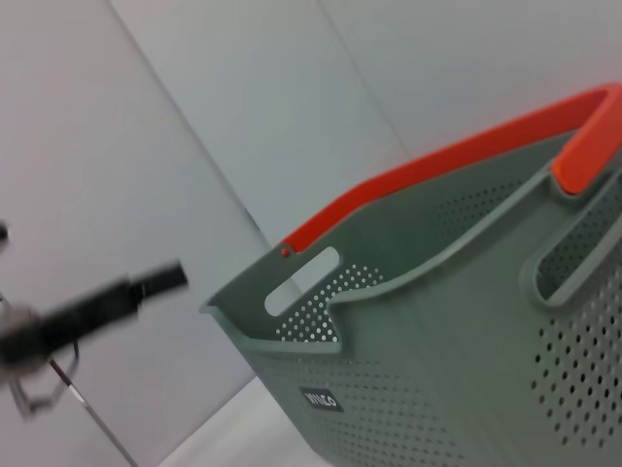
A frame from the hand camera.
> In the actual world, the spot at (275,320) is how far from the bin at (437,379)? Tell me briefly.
I'd say 33.0 cm.
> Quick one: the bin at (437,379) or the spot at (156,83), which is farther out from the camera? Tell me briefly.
The spot at (156,83) is the more distant one.
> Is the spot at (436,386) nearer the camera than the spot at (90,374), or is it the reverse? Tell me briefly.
Looks like the spot at (436,386).
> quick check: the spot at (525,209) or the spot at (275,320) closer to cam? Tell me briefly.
Closer: the spot at (525,209)
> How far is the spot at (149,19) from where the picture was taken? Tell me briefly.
Depth: 86.0 cm.
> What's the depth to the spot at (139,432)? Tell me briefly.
Close to 86.9 cm.
